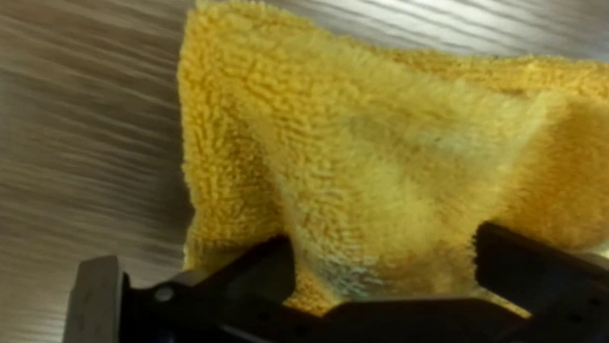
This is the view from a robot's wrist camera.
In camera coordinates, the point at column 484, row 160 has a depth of 12.6 centimetres.
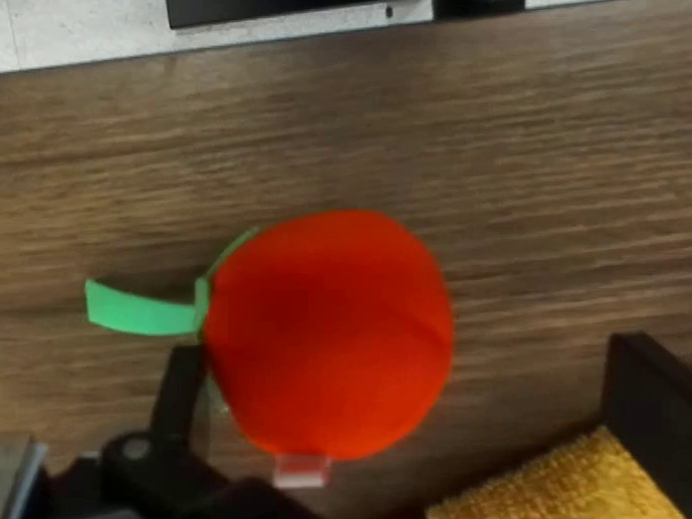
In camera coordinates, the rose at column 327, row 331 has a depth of 15.6 centimetres.
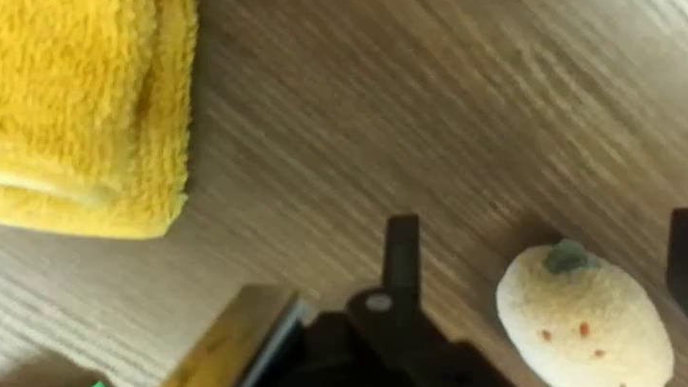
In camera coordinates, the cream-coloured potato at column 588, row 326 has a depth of 19.1 centimetres.
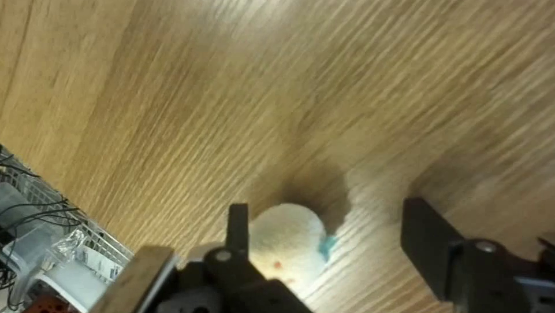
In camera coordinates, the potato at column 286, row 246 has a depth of 15.7 centimetres.
